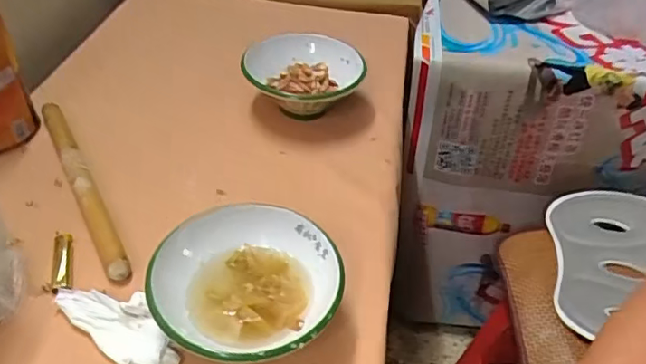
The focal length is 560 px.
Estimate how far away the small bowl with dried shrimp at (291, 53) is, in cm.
86.3
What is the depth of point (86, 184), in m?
0.72
